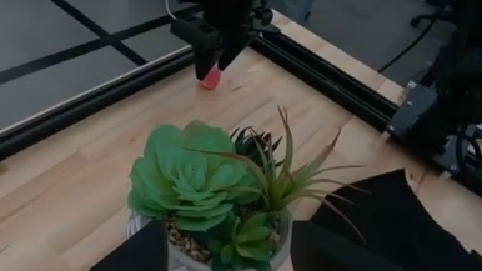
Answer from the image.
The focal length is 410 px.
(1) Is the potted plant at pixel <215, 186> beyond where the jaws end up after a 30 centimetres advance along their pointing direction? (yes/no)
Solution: no
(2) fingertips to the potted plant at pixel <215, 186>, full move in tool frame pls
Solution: right by 0.3 centimetres / down by 5.3 centimetres / forward by 17.0 centimetres
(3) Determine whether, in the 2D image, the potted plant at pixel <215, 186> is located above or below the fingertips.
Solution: above
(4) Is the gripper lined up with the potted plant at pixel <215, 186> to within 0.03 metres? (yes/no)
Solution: no
